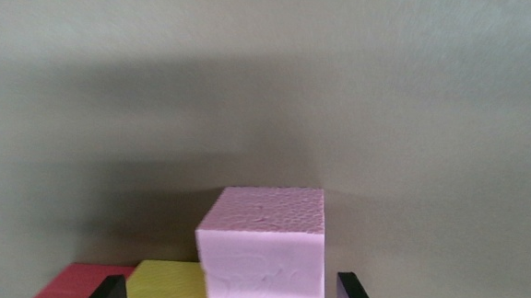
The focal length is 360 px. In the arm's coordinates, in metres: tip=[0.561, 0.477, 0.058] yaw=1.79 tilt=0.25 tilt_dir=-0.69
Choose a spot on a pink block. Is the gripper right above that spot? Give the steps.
Pink block: at (263, 264)
Where the gripper would land: (232, 280)
Error right in the image ≈ 0.015 m
Error up in the image ≈ 0.011 m
Image right, in the arm's axes = (cos(yaw), sin(yaw)) = (cos(1.79), sin(1.79)) = (-0.217, 0.976)
Image up, in the arm's axes = (-sin(yaw), cos(yaw)) = (-0.976, -0.217)
Move = error right × image right + error up × image up = 0.015 × (-0.217, 0.976) + 0.011 × (-0.976, -0.217) = (-0.014, 0.012) m
Goal = tip + move = (0.561, 0.477) + (-0.014, 0.012) = (0.547, 0.489) m
Length of the move = √((-0.014)² + 0.012²) = 0.018 m
Lined up (within 0.02 m)? 0.018 < 0.02, so yes
